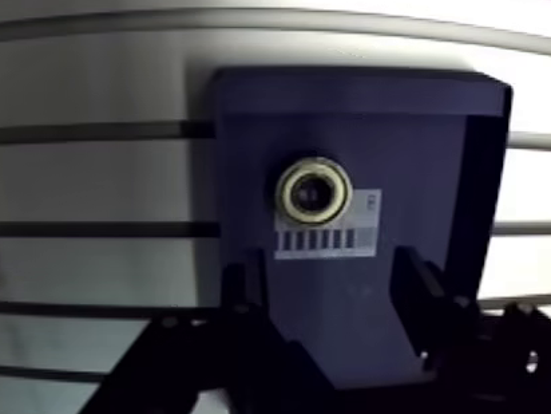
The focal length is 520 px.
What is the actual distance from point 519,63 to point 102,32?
0.195 meters

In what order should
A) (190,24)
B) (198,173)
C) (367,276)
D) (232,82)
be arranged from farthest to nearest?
(367,276) > (198,173) > (190,24) > (232,82)

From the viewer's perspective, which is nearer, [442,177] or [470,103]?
[470,103]

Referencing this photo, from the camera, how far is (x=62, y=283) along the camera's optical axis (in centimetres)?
25.2

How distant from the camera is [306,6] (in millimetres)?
208

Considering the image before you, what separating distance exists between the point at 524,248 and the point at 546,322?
0.520 feet

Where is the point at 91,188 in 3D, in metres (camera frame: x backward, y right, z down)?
(-0.233, -0.087, -0.009)

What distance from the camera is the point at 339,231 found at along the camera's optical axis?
24.5cm

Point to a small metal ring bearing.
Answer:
(314,192)

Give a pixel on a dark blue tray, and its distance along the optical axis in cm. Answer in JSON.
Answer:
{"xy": [440, 161], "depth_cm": 23.5}

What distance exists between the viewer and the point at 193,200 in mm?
240

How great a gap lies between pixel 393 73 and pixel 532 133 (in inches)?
3.79

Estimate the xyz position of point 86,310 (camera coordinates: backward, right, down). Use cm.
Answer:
(-26.5, -10.3, 5.7)

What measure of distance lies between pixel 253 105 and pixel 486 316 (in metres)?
0.113

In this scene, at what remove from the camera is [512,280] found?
276 millimetres

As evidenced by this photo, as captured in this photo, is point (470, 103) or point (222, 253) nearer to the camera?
point (470, 103)

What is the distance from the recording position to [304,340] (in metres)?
0.273

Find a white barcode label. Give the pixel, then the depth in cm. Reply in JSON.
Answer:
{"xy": [318, 244], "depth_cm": 24.7}

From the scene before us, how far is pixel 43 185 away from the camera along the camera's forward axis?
230 millimetres

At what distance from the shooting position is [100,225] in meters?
0.245
